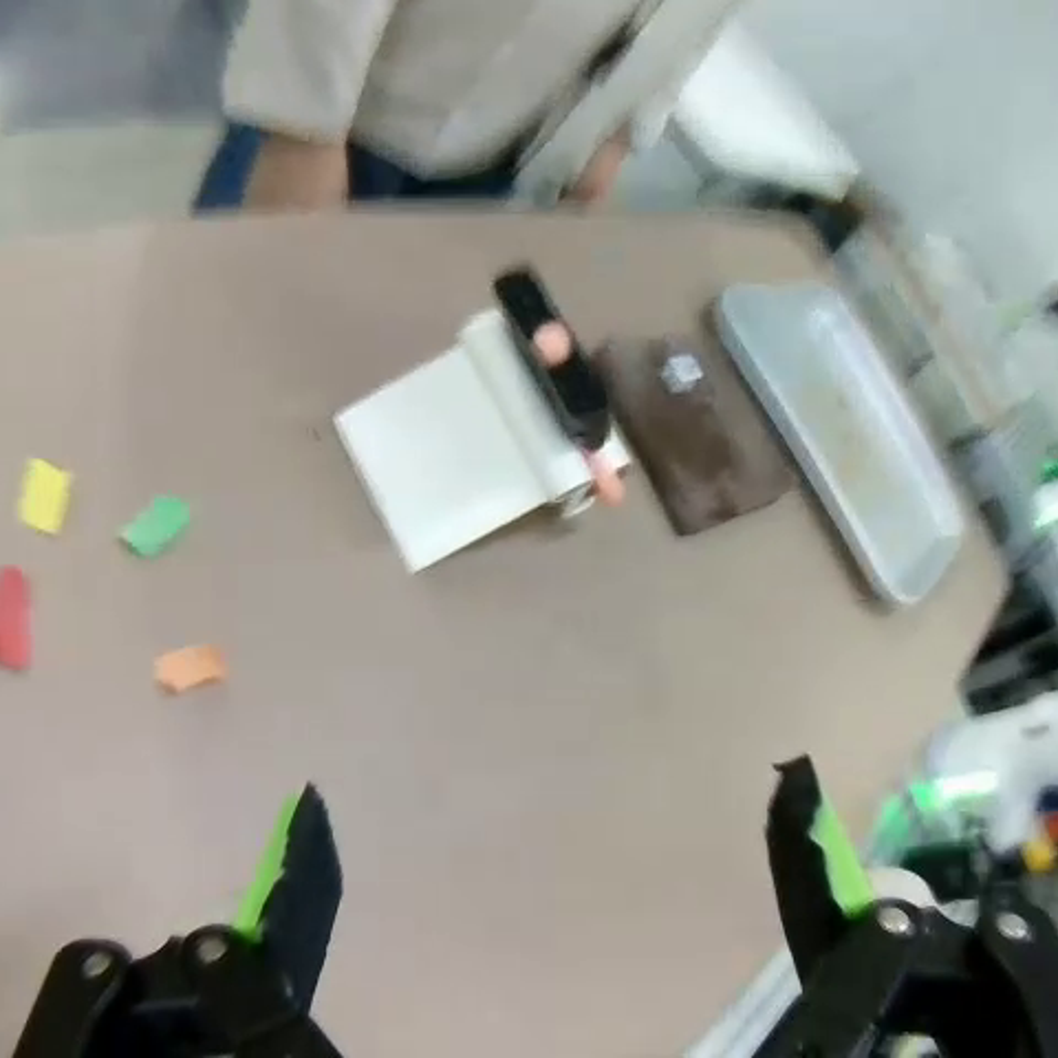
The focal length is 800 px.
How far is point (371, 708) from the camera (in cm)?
39.3
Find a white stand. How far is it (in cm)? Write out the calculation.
Location: (457, 446)
Opposite edges: (419, 369), (501, 525)
Size in pixels = sqrt((501 - 419)**2 + (525 - 369)**2) = 176 px
True size ~ 10.0 cm
Distance from the camera = focal length * true size / size in pixels = 800 * 10.0 / 176 = 45.5 cm
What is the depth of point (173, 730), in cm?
33.6
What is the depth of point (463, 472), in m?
0.434
